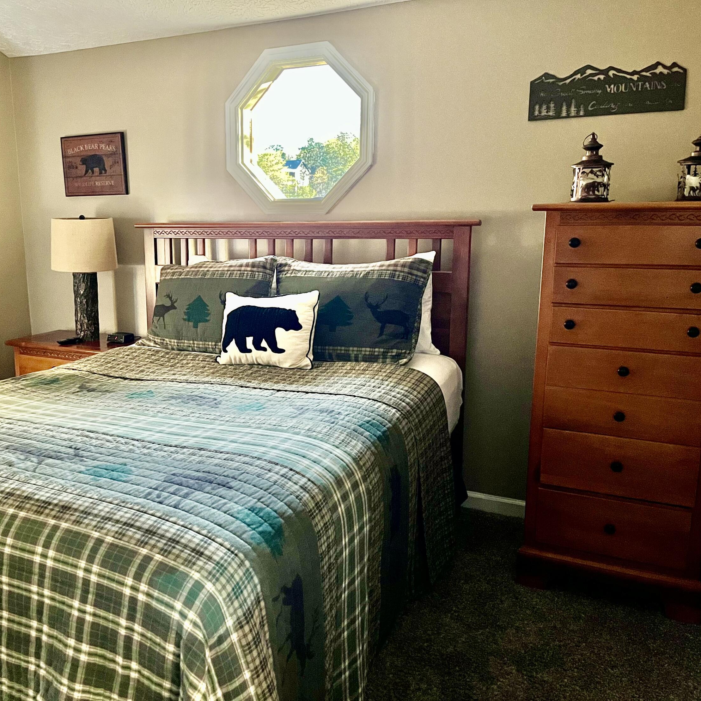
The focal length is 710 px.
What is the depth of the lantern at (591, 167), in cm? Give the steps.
Edges: (592, 132), (591, 202)
True size ≈ 22.6 cm
Size in pixels = sqrt((592 - 591)^2 + (202 - 132)^2) = 70 px
Depth = focal length * true size / size in pixels = 710 * 22.6 / 70 = 229.2 cm
